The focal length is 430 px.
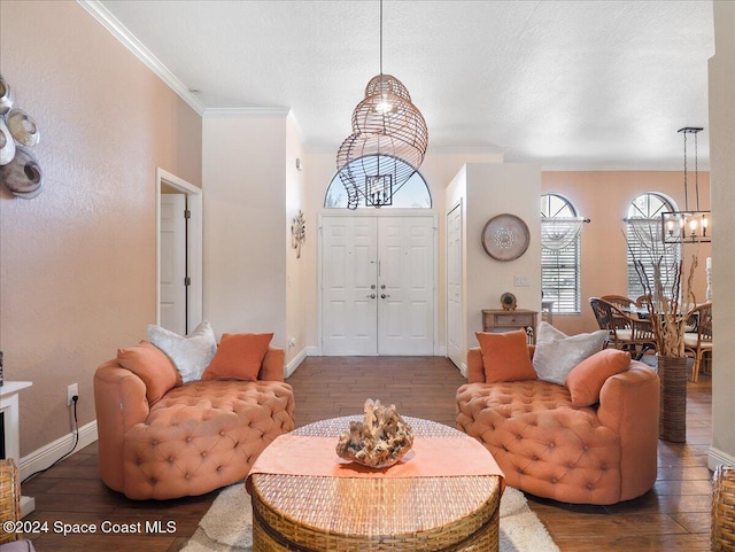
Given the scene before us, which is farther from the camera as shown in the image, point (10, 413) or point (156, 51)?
point (156, 51)

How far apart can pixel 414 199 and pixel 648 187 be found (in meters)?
4.09

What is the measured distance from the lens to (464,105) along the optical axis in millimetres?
4691

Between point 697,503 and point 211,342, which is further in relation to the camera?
point 211,342

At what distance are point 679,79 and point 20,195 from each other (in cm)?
536

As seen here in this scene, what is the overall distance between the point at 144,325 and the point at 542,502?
10.8 feet

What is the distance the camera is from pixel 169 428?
218 centimetres

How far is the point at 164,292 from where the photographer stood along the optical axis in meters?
4.70

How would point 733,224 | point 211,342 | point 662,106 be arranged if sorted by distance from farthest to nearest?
point 662,106 > point 211,342 > point 733,224

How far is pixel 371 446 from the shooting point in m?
1.62

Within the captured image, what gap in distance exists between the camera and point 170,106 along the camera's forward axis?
416 centimetres

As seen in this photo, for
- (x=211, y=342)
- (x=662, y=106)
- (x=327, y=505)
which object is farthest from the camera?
(x=662, y=106)

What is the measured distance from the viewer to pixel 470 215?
16.1 ft

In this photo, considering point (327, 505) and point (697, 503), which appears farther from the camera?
point (697, 503)

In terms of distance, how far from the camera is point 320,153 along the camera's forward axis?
6254 millimetres

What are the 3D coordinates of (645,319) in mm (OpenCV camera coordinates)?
(3444, 540, 5277)

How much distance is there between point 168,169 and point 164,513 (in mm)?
3135

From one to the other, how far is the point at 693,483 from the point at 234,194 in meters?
4.65

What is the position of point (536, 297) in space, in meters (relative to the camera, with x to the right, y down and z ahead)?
(1.95, 0.25, 4.91)

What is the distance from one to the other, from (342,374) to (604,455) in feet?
10.8

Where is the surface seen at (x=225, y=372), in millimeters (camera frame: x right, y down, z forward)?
(-980, 667, 2949)

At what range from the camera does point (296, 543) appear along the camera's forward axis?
133 centimetres

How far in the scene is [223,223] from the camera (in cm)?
485
